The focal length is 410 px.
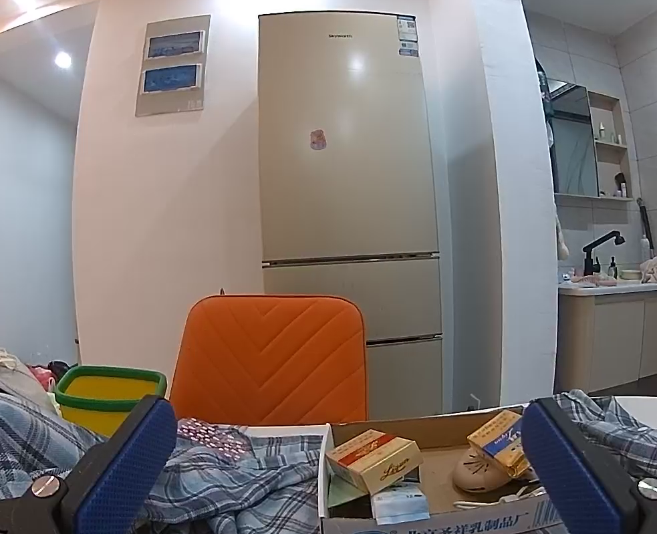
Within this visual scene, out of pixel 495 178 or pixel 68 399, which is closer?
pixel 68 399

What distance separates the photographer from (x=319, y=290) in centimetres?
115.6

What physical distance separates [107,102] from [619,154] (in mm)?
2590

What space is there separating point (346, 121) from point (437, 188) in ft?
2.308

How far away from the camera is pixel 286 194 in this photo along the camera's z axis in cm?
115.0

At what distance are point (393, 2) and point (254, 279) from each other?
1470 mm

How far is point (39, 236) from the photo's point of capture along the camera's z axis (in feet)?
8.861

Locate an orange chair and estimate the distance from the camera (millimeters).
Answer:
(275, 362), 641 millimeters

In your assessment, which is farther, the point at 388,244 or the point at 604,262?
the point at 604,262

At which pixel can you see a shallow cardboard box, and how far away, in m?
(435, 532), 0.258 m

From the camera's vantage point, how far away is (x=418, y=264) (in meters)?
1.180

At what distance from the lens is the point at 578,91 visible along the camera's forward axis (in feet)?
5.576

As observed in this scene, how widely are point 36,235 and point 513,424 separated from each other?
3.450m

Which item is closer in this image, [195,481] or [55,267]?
[195,481]

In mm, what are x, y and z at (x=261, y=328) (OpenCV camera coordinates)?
(-110, 100, 664)

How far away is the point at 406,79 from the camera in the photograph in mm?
1178

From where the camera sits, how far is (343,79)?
1160 mm

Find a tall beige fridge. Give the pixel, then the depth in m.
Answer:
(348, 182), 1.163 m

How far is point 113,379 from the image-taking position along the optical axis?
471mm

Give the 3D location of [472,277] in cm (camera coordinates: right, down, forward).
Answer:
(55.5, 3.7, 152.4)
